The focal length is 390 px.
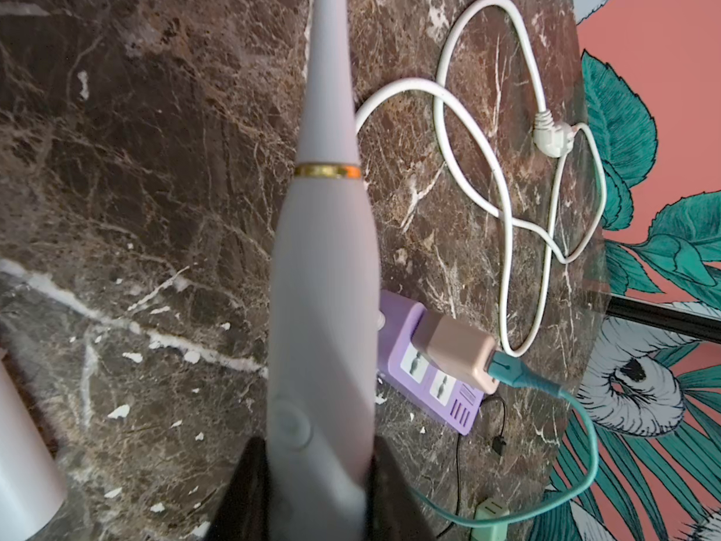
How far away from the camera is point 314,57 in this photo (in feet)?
0.25

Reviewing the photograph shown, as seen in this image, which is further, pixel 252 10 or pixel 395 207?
pixel 395 207

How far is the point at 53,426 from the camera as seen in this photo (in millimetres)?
146

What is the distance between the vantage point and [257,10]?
6.75 inches

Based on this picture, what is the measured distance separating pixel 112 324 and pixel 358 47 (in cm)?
19.0

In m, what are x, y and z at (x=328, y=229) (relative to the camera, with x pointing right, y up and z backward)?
(-0.006, 0.008, -0.073)

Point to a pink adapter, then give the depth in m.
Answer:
[457,349], 0.247 m

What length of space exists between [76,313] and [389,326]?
0.581 feet

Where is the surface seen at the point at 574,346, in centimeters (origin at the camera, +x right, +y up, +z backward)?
(35.0, -11.4, -71.1)

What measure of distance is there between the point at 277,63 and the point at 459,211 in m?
0.21

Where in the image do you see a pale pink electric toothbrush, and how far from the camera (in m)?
(325, 283), 0.074 m

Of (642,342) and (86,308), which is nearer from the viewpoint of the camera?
(86,308)

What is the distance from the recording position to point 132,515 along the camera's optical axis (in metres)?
0.18

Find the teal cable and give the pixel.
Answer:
(595, 460)

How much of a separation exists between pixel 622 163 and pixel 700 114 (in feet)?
0.37

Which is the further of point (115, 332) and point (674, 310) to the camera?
point (674, 310)

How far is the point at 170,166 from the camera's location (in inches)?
6.20

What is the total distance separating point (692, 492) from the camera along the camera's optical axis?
718 mm

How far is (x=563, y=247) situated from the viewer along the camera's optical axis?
577mm

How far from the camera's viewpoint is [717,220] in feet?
2.12
